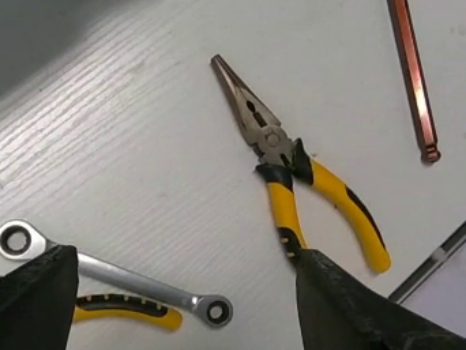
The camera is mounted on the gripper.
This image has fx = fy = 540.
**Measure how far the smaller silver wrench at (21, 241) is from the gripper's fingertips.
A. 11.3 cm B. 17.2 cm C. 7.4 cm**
B

